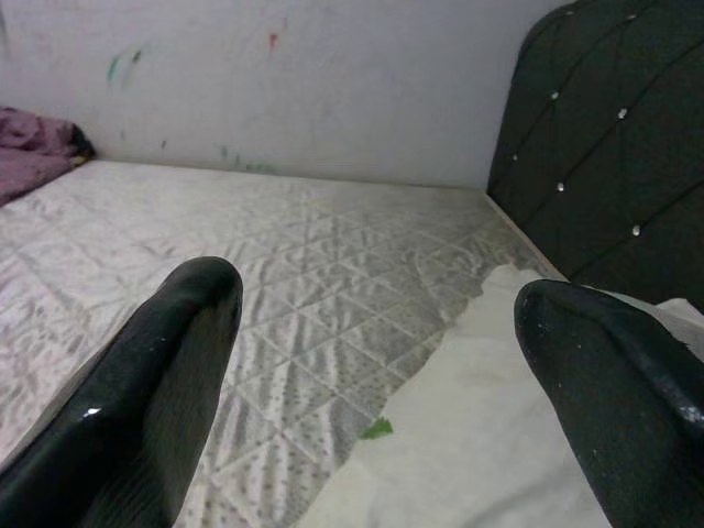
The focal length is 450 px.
In camera coordinates, the surface at (43,155) has a depth of one hundred twenty-four centimetres.
For the surface at (615,319) versus the surface at (601,246), the deeper object is the surface at (601,246).
Of the surface at (297,512) and the surface at (609,122), the more distant from the viewpoint is the surface at (609,122).
Checking the surface at (217,377) against the surface at (461,385), the one with less depth is the surface at (217,377).
The straight-line distance between the surface at (297,512) and the surface at (217,377) is forty-four centimetres.
The actual distance between the surface at (601,246) and the surface at (609,122) is close to twenty-five centimetres.
Going straight from the surface at (461,385) to the surface at (615,319) covers forty-one centimetres.
